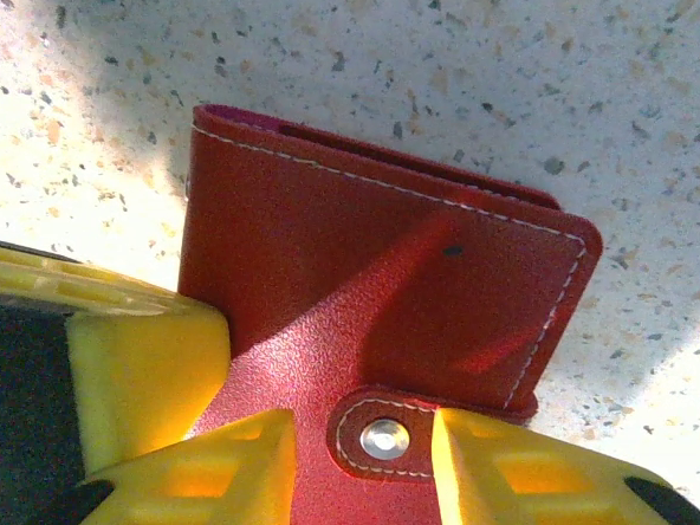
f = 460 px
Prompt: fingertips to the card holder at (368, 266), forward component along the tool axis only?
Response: Roughly 0.7 cm ahead of the tips.

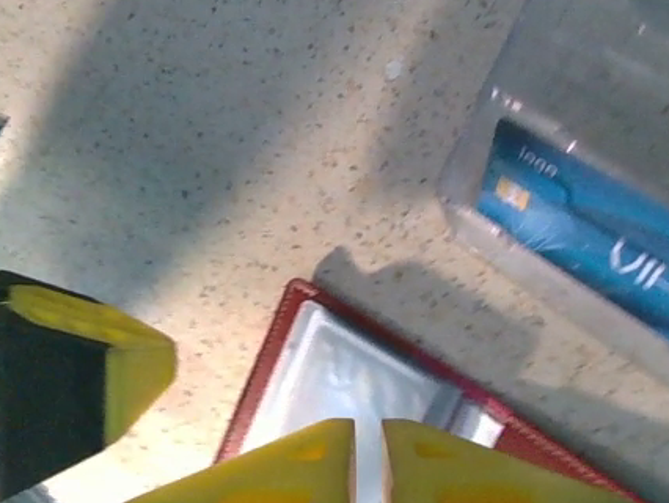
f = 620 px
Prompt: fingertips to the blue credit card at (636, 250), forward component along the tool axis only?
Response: Roughly 7.8 cm ahead of the tips.

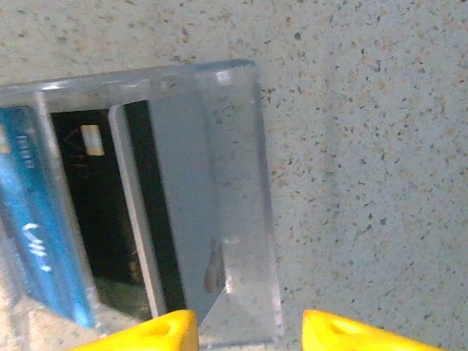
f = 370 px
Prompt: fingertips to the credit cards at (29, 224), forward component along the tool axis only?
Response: Roughly 5.5 cm ahead of the tips.

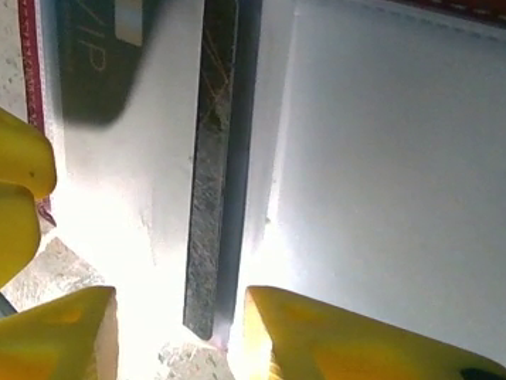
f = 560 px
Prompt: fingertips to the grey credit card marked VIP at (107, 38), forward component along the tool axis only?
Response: Roughly 4.9 cm ahead of the tips.

